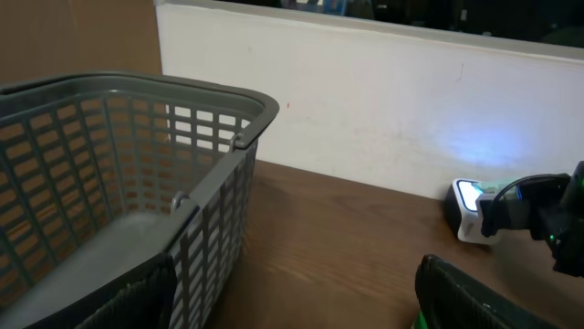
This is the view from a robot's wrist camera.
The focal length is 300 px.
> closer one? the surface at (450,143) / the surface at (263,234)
The surface at (263,234)
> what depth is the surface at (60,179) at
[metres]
Approximately 0.401 m
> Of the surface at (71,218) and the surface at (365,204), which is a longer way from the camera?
The surface at (365,204)
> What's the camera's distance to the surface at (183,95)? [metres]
Approximately 0.434 m
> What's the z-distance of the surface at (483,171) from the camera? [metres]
Approximately 0.684 m
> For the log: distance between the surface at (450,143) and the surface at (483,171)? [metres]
Approximately 0.104 m
